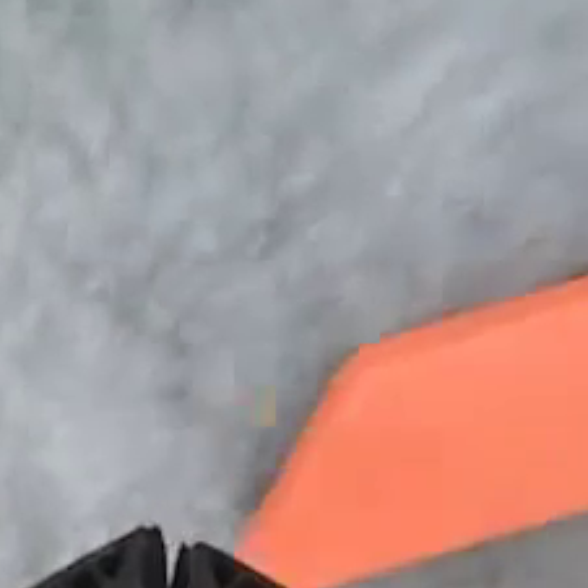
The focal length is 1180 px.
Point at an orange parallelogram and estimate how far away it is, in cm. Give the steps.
Position in the image: (521, 414)
Endpoints: (487, 303), (554, 519)
Apparent size = sqrt((554 - 487)^2 + (519 - 303)^2) = 226 px
Actual size: about 2.9 cm
Distance = focal length * actual size / apparent size = 1180 * 2.9 / 226 = 15.1 cm
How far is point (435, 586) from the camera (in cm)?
15.6
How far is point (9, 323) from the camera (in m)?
0.140
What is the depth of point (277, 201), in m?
0.137
